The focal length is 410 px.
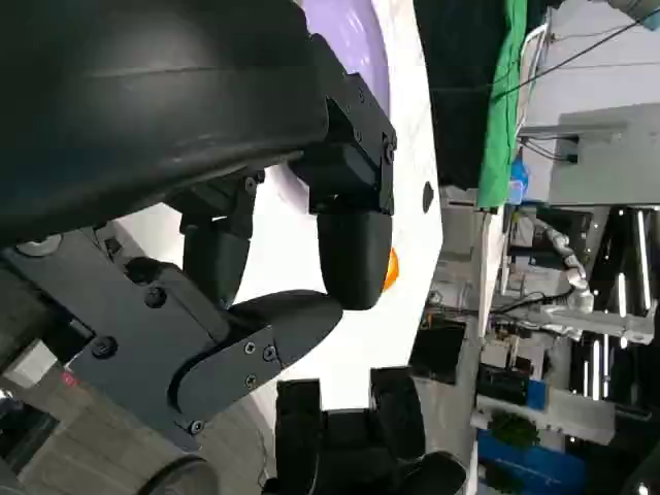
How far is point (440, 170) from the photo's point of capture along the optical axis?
1.039 m

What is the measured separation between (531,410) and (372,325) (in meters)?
5.022

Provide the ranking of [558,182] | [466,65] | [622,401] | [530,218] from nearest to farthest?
[466,65], [558,182], [530,218], [622,401]

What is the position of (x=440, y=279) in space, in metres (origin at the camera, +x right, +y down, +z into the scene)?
(0.670, 0.198, 2.589)

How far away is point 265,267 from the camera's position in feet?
1.007

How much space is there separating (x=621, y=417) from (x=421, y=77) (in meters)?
5.094

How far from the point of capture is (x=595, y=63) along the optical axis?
1.856 metres

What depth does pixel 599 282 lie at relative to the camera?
4485 millimetres

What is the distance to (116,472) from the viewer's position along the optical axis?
3.350ft

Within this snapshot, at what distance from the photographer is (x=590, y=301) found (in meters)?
2.036

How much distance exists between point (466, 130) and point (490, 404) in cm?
478.2

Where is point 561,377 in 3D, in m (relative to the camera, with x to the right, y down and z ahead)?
(2.620, 1.502, 4.668)

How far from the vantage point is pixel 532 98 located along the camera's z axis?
6.752 ft

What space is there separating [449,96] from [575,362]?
15.833ft

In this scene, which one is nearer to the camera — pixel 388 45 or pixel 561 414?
pixel 388 45

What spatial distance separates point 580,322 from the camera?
81.76 inches

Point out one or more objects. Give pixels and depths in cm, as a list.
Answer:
- plate (356, 31): 37.8 cm

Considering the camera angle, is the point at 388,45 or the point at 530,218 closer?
the point at 388,45
